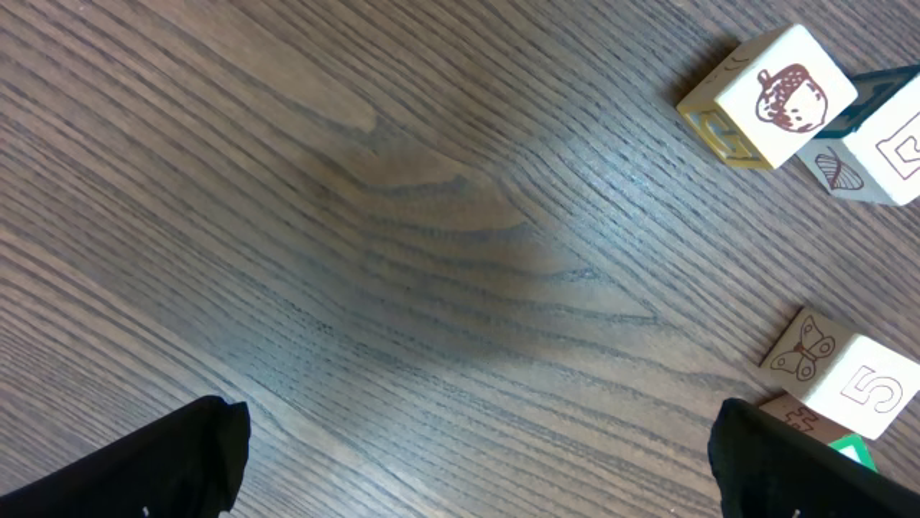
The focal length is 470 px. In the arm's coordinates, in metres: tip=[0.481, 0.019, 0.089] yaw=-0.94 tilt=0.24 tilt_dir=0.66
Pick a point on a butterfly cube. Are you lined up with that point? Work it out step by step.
Butterfly cube: at (844, 374)
Going straight down, the gripper lands at: (462, 295)
Gap right in the picture: about 0.131 m
Gap up in the picture: about -0.017 m
Picture right, in the arm's axes = (cos(yaw), sin(yaw)) = (cos(-0.94), sin(-0.94)) = (0.590, -0.808)
Picture up, in the arm's axes = (-sin(yaw), cos(yaw)) = (0.808, 0.590)
Move = gap right * picture right + gap up * picture up = 0.131 * (0.590, -0.808) + (-0.017) * (0.808, 0.590) = (0.064, -0.116) m
New position = tip + move = (0.481, 0.019) + (0.064, -0.116) = (0.545, -0.097) m
Length of the move = sqrt(0.064^2 + (-0.116)^2) = 0.132 m
Lined up (within 0.02 m)? 0.132 >= 0.02, so no
